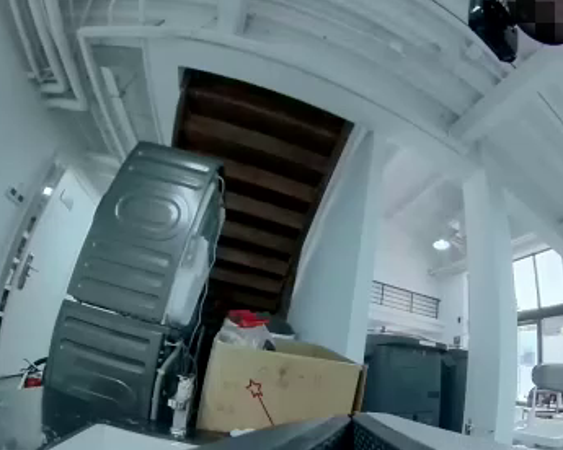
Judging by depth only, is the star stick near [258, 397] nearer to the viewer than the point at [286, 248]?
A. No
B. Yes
B.
